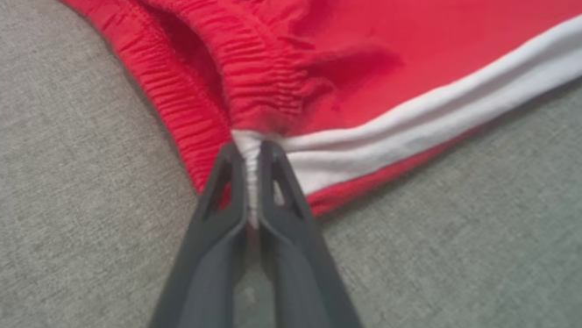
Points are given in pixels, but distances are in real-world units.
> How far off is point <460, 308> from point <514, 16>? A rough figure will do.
12 centimeters
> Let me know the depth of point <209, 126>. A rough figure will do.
13 centimeters
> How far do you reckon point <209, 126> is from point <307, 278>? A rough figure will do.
7 centimeters
